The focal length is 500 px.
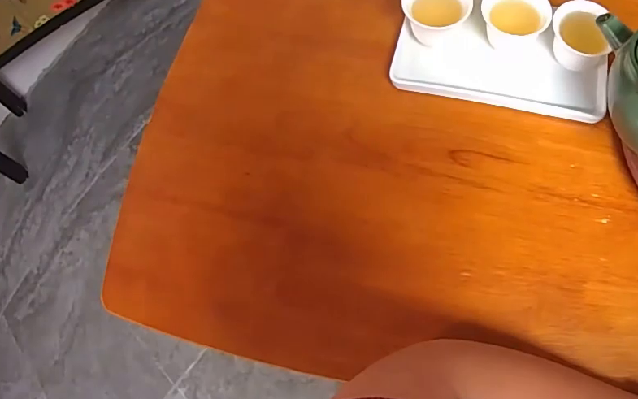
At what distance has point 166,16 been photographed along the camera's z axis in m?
1.59

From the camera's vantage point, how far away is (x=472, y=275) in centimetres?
39.2

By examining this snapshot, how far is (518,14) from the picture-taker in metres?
0.40

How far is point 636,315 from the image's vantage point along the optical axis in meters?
0.36

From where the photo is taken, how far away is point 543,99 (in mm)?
418

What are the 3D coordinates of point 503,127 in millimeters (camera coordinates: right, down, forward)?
(165, -66, 425)

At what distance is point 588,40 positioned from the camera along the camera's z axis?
377 millimetres

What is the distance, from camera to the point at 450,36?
0.44 metres

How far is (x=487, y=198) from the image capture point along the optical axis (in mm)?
408

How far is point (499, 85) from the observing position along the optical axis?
0.43m
